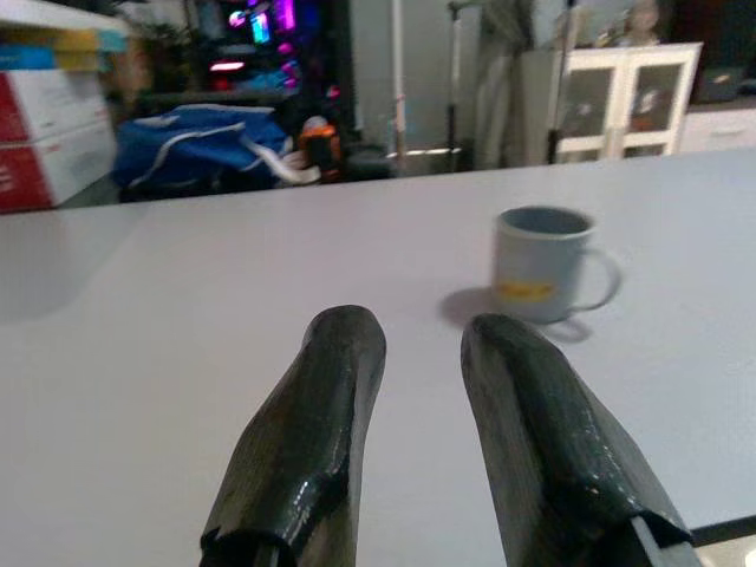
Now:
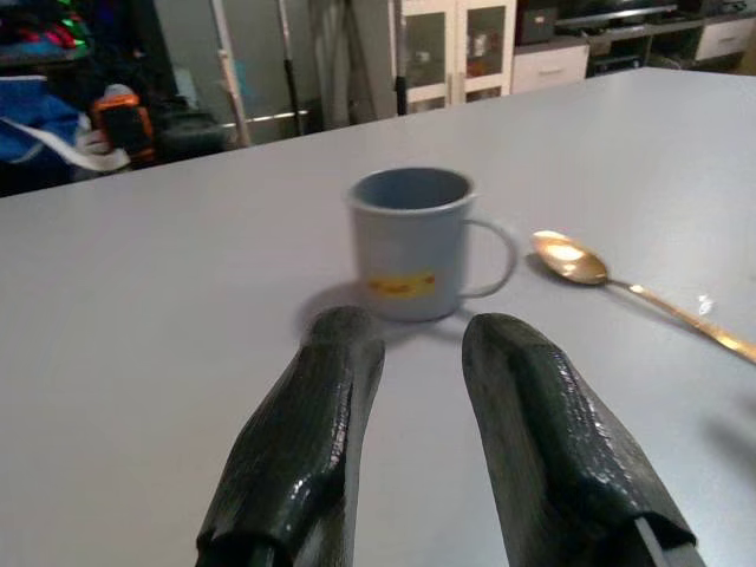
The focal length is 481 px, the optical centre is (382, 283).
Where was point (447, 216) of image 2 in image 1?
[566, 244]
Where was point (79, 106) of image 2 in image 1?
[288, 132]
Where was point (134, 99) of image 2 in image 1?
[331, 130]
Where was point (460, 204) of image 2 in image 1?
[578, 236]
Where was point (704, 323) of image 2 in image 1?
out of view
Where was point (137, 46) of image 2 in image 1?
[333, 87]
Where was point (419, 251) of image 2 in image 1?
[541, 266]
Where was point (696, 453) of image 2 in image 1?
[739, 446]
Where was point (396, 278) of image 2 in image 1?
[520, 284]
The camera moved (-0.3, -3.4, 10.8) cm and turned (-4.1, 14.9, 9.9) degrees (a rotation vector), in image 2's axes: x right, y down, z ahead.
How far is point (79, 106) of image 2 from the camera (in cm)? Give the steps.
In image 1: (288, 132)
Lens distortion: small
Without the rotation = (288, 132) rotated by (4.1, -14.9, -9.9) degrees = (112, 108)
Shift in x = 112 - 79 = 33 px
Pixels from centre = 112 - 382 = -270 px
Depth = (focal length · move right - pixels from centre · move ahead) / shift = (481 · (-0.3) - (-270) · 10.8) / 33 = (-144.3 - (-2916)) / 33 = 2771.7 / 33 = 84.0 cm
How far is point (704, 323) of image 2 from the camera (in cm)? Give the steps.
In image 1: out of view, so can't triangulate
Estimated depth ≈ 28.6 cm
